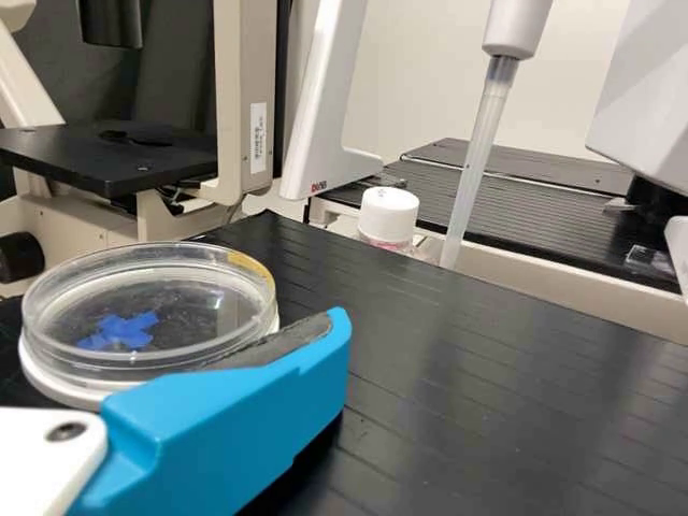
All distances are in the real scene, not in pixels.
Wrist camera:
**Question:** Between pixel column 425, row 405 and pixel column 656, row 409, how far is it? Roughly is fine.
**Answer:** 9 cm

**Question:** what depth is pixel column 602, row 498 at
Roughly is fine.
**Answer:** 14 cm

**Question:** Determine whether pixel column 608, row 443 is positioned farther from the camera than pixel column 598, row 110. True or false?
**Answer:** false

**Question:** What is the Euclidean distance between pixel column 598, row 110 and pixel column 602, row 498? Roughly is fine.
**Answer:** 51 cm

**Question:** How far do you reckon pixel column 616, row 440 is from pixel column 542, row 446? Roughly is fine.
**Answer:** 3 cm

